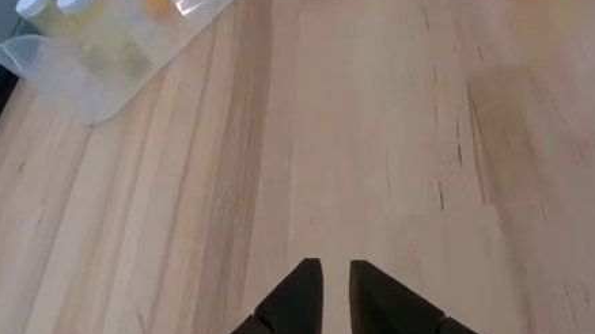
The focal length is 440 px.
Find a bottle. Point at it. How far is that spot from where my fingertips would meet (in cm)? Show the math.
Where the fingertips would meet: pixel (342, 285), depth ≈ 11.0 cm
Bottle: pixel (113, 52), depth ≈ 30.3 cm
Forward = object depth - fingertip depth = 30.3 - 11.0 = 19.3 cm
Right of the fingertips ≈ -14.0 cm
Down from the fingertips ≈ -12.7 cm
Distance = sqrt(forward^2 + right^2 + down^2) = sqrt(19.3^2 + (-14.0)^2 + (-12.7)^2) = 27.0 cm
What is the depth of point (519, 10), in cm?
22.9
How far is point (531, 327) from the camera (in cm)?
15.7
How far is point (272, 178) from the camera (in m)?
0.238
